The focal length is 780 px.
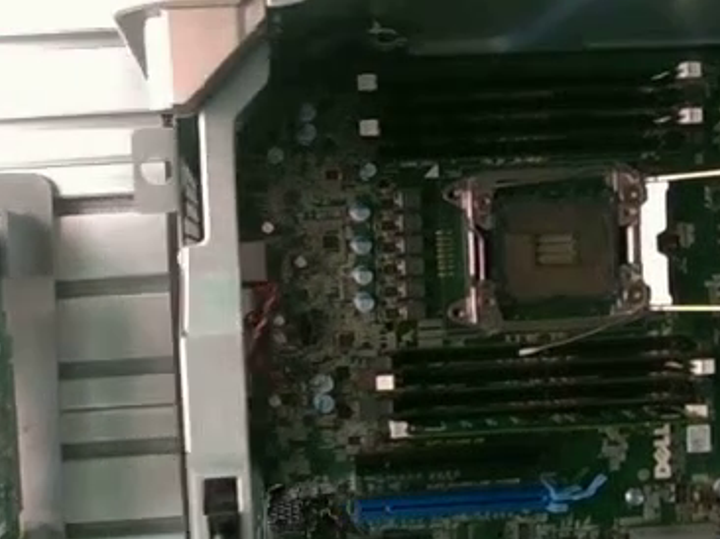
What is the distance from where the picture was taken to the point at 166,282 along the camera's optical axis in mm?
368

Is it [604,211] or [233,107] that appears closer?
[233,107]

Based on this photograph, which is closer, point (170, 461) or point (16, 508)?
point (16, 508)

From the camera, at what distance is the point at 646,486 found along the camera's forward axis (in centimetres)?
38.6

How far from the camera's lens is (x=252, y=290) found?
33.8 centimetres

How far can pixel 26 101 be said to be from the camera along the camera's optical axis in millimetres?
358

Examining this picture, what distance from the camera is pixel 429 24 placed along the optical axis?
1.018ft

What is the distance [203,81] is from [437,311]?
0.629 ft

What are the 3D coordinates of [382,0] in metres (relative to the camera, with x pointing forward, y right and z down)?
(0.270, 0.007, -0.092)

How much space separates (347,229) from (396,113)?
5.8cm

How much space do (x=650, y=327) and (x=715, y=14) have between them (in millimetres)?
140

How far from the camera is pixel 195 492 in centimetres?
20.7

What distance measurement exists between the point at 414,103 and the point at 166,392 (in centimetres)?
18.0

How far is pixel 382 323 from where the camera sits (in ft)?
1.196

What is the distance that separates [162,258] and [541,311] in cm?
18.2

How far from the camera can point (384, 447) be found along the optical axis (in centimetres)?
36.4

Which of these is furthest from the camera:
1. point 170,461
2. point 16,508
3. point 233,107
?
point 170,461

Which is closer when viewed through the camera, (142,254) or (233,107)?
(233,107)

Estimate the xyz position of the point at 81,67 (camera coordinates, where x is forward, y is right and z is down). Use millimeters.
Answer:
(361, -134, -97)

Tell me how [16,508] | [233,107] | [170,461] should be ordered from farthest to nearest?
1. [170,461]
2. [16,508]
3. [233,107]

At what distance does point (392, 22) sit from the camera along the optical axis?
0.304 m

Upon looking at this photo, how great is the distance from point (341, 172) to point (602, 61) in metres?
0.132

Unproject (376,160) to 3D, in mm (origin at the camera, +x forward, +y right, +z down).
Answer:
(362, 7, -50)
